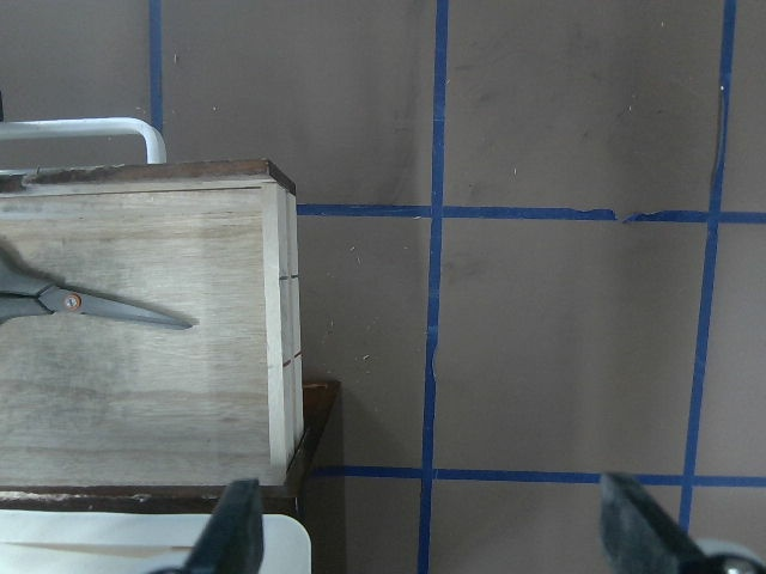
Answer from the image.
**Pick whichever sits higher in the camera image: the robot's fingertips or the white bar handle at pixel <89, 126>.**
The white bar handle at pixel <89, 126> is higher in the camera image.

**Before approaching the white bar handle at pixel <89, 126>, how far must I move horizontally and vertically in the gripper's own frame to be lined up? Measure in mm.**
The gripper should go 196 millimetres to the left and 138 millimetres up.

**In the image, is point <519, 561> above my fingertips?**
No.

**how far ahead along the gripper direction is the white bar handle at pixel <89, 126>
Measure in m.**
It's 0.193 metres.

